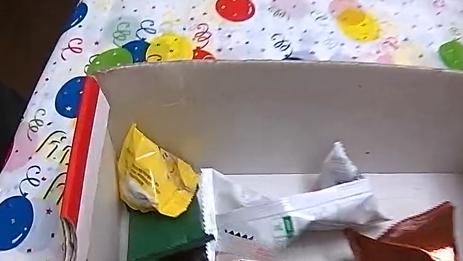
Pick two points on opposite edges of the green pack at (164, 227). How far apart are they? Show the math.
True span ~ 4.7 cm
Edge pixels: (126, 238), (202, 217)
Span in the image = sqrt((202 - 126)**2 + (238 - 217)**2) = 79 px
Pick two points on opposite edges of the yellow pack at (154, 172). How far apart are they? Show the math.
True span ~ 4.3 cm
Edge pixels: (129, 207), (169, 153)
Span in the image = sqrt((169 - 129)**2 + (207 - 153)**2) = 67 px
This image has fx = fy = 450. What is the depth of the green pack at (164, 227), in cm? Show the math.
Depth = focal length * true span / span in the image = 450 * 4.7 / 79 = 26.8 cm
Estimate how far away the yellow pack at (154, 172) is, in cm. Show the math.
Depth = focal length * true span / span in the image = 450 * 4.3 / 67 = 28.9 cm
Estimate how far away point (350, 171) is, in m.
0.29
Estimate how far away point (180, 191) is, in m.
0.28
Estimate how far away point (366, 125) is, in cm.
29.2
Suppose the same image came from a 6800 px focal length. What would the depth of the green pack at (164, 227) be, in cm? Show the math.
Depth = focal length * true span / span in the image = 6800 * 4.7 / 79 = 404.6 cm
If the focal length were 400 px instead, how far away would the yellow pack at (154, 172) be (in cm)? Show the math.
Depth = focal length * true span / span in the image = 400 * 4.3 / 67 = 25.7 cm
